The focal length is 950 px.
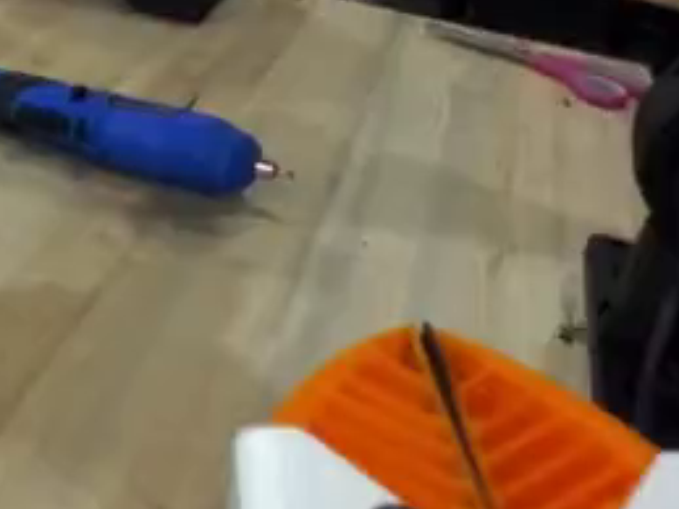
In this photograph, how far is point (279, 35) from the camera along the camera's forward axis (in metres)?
0.857

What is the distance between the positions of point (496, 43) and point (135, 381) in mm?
612

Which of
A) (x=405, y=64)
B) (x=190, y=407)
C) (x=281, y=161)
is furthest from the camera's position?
(x=405, y=64)

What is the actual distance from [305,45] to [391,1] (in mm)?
1100

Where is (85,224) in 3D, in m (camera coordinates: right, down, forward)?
(-0.145, -0.018, 0.531)

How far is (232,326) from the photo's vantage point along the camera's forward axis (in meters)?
0.477

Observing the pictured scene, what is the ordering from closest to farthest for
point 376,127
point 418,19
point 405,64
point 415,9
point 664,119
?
1. point 664,119
2. point 376,127
3. point 405,64
4. point 418,19
5. point 415,9

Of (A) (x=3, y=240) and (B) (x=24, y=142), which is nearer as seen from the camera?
(A) (x=3, y=240)

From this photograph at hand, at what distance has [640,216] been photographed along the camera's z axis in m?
0.681

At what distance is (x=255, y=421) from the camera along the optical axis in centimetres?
41.9

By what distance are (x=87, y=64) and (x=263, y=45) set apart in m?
0.167

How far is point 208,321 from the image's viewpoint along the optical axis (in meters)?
0.475

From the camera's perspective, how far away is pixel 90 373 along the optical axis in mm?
423

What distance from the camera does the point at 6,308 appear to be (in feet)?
1.477

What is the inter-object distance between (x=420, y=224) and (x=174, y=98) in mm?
217

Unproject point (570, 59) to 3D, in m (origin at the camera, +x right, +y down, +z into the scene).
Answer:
(0.208, -0.179, 0.935)

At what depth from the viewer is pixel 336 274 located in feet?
1.769

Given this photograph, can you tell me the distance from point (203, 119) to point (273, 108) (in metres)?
0.160

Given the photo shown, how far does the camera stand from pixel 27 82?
58.0cm

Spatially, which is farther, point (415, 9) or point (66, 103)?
point (415, 9)

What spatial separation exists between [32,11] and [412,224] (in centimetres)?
40.8

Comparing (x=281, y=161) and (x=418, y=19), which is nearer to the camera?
(x=281, y=161)

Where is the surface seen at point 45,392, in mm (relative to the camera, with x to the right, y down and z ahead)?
(-129, 61, 406)
